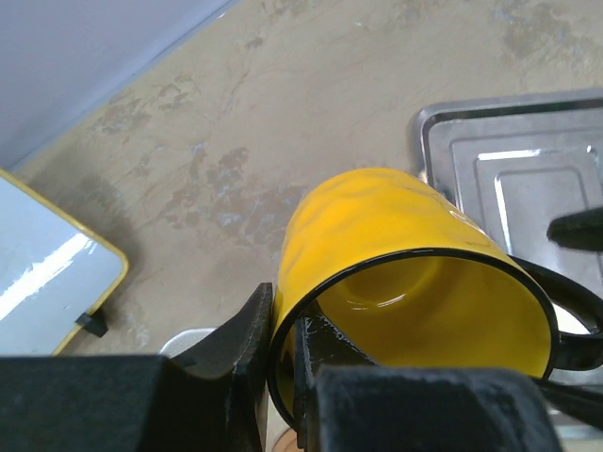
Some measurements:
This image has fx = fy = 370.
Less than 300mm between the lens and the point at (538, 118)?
no
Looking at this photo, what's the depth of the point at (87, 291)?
~381mm
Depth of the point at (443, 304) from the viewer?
~164mm
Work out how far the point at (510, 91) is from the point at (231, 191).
~345mm
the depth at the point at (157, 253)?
~422mm
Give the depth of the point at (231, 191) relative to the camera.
~430mm
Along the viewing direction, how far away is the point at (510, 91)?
~422mm
